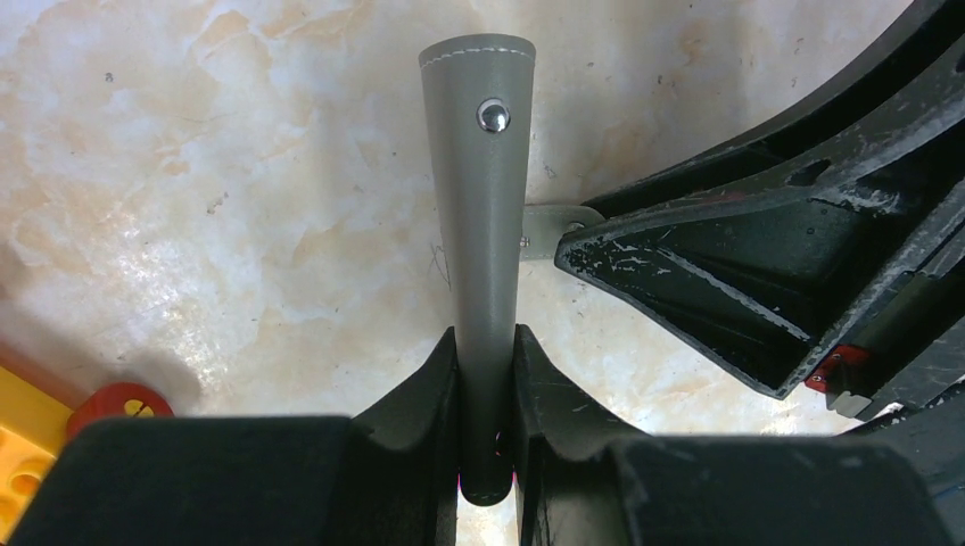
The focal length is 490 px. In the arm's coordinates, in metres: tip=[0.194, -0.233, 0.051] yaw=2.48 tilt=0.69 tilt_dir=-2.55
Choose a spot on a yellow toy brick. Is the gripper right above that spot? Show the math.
Yellow toy brick: at (34, 415)
Going straight down, the gripper lands at: (464, 301)
Offset right in the picture ≈ -0.133 m
Offset up in the picture ≈ -0.021 m
Picture right, in the arm's axes = (cos(yaw), sin(yaw)) = (cos(2.48), sin(2.48)) = (-0.789, 0.614)
Picture up, in the arm's axes = (-sin(yaw), cos(yaw)) = (-0.614, -0.789)
Move = offset right * picture right + offset up * picture up = -0.133 * (-0.789, 0.614) + (-0.021) * (-0.614, -0.789) = (0.118, -0.065) m
Goal = tip + move = (0.194, -0.233) + (0.118, -0.065) = (0.312, -0.298) m
Distance to move = sqrt(0.118^2 + (-0.065)^2) = 0.135 m
Lined up (within 0.02 m)? 0.135 >= 0.02, so no
